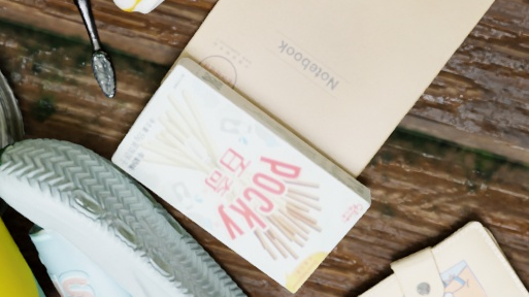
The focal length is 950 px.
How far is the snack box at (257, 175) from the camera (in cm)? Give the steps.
Opposite edges: (146, 105), (337, 245)
Physical size ≈ 15.8 cm
Apparent size = √((337 − 146)² + (245 − 105)²) = 237 px
Distance = focal length × physical size ÷ apparent size = 950 × 15.8 ÷ 237 = 63.3 cm
